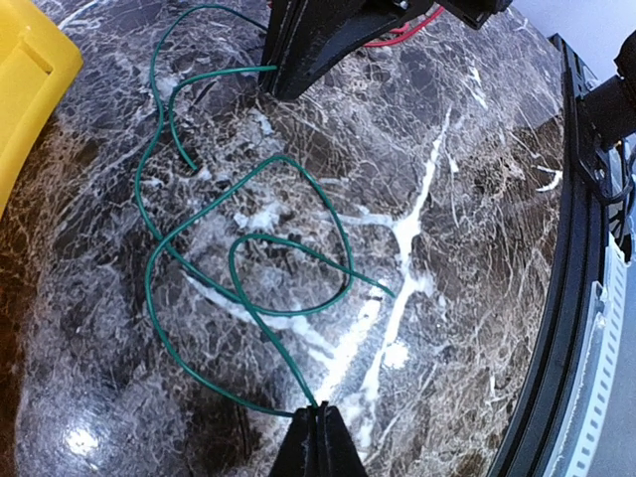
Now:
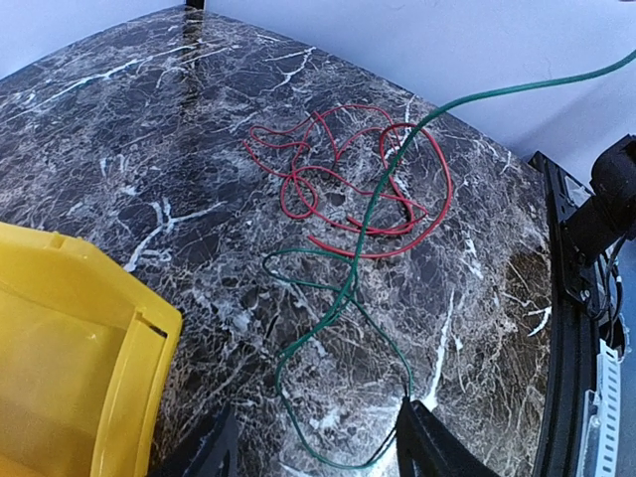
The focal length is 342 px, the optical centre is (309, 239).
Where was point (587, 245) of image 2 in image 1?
[605, 127]
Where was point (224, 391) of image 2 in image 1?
[124, 164]
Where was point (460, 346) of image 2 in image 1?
[455, 169]
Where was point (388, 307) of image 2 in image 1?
[364, 98]
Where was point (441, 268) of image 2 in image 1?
[437, 81]
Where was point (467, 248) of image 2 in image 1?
[470, 75]
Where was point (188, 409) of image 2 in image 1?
[73, 188]
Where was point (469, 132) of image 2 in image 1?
out of view
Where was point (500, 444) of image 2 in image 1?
[497, 311]
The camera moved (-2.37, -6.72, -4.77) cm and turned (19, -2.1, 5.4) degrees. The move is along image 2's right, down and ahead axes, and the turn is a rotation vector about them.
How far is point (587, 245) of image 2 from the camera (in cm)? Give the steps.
In image 1: (605, 127)
Lens distortion: too large to triangulate
Depth by eye ≈ 30.6 cm
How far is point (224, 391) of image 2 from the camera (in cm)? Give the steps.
In image 1: (124, 164)
Lens distortion: too large to triangulate
Depth by eye ≈ 17.6 cm
